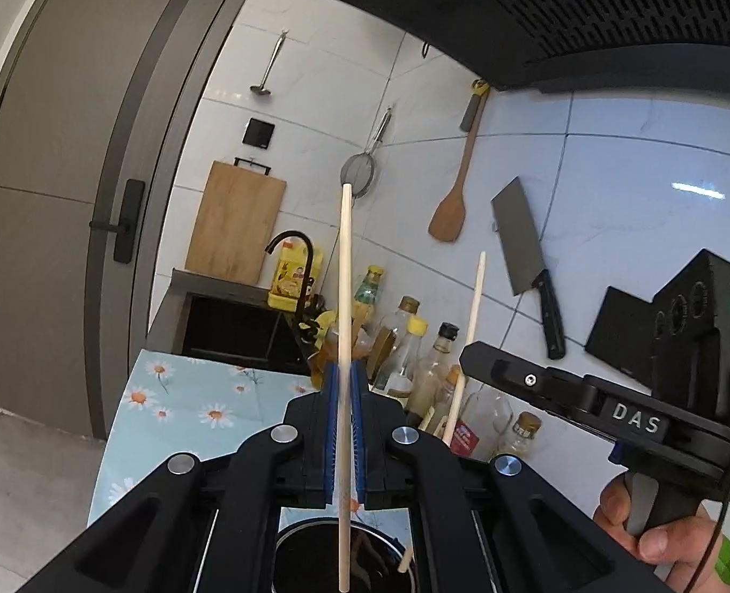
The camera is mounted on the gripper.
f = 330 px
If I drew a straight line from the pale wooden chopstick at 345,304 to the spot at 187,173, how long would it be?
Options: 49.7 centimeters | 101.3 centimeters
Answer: 101.3 centimeters
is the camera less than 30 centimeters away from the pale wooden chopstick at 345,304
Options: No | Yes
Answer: Yes
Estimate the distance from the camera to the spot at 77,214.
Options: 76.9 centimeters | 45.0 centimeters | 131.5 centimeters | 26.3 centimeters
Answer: 76.9 centimeters
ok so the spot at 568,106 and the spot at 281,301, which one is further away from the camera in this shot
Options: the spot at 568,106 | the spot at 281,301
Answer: the spot at 281,301
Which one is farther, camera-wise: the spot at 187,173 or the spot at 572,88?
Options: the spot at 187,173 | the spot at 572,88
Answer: the spot at 187,173
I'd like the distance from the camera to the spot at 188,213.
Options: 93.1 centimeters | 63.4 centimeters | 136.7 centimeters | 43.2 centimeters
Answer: 93.1 centimeters
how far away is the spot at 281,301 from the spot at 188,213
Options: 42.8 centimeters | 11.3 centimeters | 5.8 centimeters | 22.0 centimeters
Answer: 42.8 centimeters
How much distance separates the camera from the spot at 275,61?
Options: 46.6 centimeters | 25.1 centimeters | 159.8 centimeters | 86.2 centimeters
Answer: 86.2 centimeters
